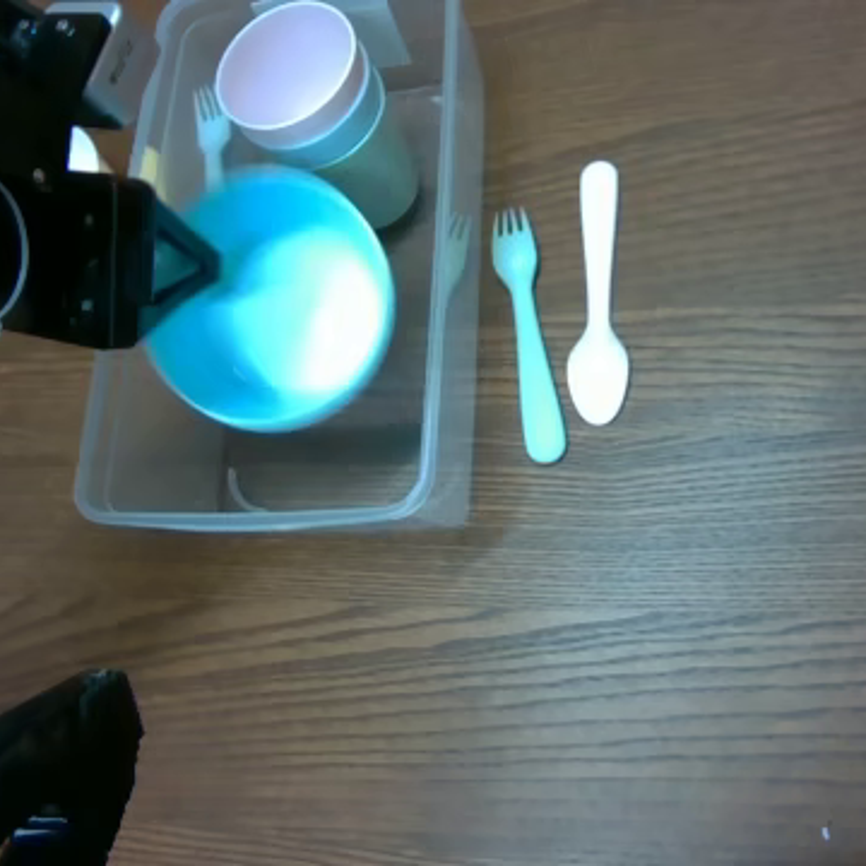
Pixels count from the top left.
> Lining up with the pink cup — what's the left/right and up/down move for the gripper? Roughly is fine. Answer in a sentence.
Slide 104 mm to the left and 71 mm up.
> fingertips to the blue bowl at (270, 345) under 220 mm?
No.
> Along the gripper's pointing direction, would the white spoon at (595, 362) lie beyond a 180 mm advance?
Yes.
